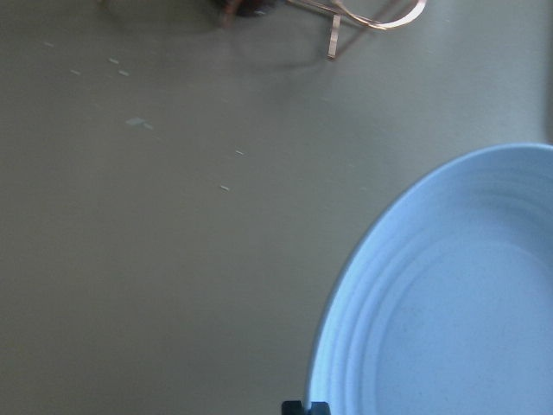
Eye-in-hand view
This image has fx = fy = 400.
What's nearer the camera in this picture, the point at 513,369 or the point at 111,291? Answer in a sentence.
The point at 513,369 sits closer.

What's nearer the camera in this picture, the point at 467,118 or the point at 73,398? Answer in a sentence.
The point at 73,398 sits closer.

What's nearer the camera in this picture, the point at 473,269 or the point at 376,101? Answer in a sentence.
The point at 473,269 sits closer.

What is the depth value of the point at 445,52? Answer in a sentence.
I'd estimate 36.6 cm.

